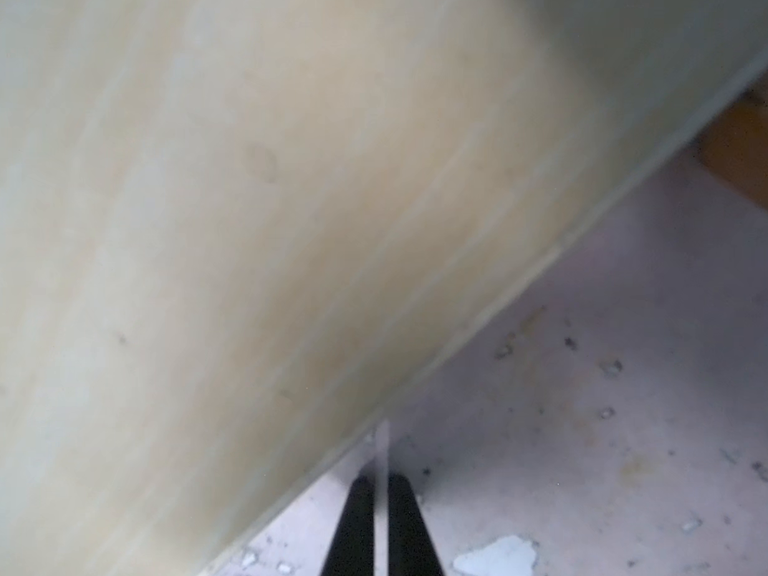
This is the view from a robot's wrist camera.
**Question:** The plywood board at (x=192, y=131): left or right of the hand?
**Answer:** Hmm, left.

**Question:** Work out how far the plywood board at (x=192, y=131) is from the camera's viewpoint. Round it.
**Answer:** Looks like 2 in.

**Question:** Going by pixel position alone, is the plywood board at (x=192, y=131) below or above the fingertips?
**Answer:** In the picture, the plywood board at (x=192, y=131) is above the fingertips.

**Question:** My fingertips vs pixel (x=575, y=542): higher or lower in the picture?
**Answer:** In the picture, the fingertips appear higher than pixel (x=575, y=542).

